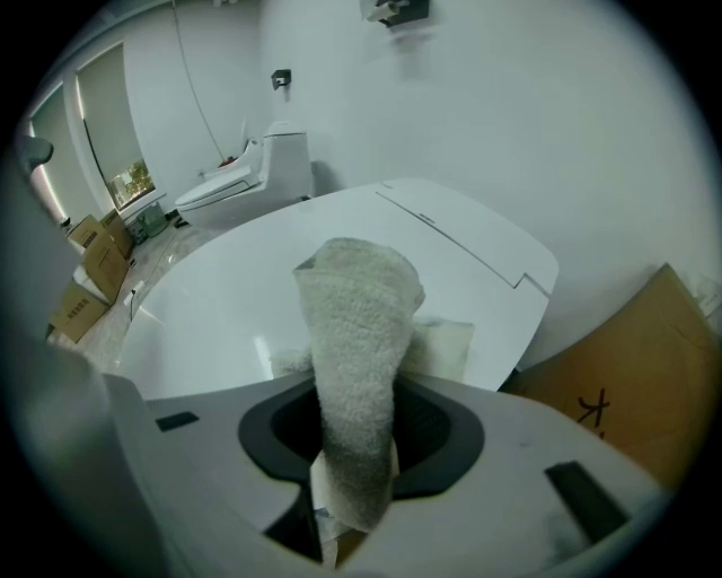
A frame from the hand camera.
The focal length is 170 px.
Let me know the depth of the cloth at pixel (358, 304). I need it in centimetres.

Somewhere near 8.0 cm.

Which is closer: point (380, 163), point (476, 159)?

Point (476, 159) is the nearer one.

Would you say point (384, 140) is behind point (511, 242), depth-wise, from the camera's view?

Yes.

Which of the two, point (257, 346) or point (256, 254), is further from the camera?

Point (256, 254) is further away.

